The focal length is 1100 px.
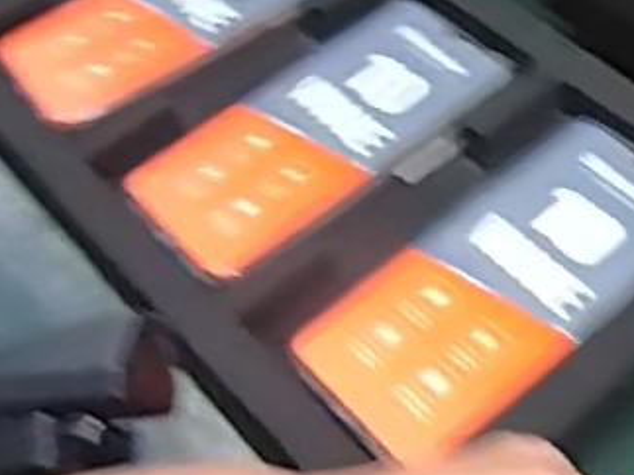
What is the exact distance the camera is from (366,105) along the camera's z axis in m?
0.508

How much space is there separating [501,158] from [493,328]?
3.61 inches

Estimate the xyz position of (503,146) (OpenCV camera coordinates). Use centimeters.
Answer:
(8.3, -4.1, 48.5)

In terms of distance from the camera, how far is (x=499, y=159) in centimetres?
48.4

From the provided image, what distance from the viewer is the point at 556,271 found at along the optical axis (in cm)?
43.7

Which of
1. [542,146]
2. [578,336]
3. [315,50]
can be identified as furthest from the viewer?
[315,50]

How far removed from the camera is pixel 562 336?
0.420 meters

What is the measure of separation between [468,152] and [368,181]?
49 mm

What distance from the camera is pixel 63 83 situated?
1.789 ft

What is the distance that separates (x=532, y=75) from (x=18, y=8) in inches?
10.64

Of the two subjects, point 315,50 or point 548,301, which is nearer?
point 548,301

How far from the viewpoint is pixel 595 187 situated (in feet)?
1.502

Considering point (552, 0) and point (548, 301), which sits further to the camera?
point (552, 0)

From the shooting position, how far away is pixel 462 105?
0.500 metres

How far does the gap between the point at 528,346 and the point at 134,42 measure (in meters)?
0.261

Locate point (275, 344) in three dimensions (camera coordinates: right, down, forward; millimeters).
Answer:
(-16, 42, 437)

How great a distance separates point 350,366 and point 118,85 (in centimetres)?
20.0

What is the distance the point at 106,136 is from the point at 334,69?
0.359 feet

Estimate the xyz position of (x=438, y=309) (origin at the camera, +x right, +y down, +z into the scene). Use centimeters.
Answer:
(4.8, 2.8, 43.7)

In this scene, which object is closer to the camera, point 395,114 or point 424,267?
point 424,267

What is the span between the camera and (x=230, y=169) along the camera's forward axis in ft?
1.618

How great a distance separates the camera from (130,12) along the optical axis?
1.878 feet

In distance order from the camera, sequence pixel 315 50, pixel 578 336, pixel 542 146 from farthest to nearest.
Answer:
pixel 315 50
pixel 542 146
pixel 578 336
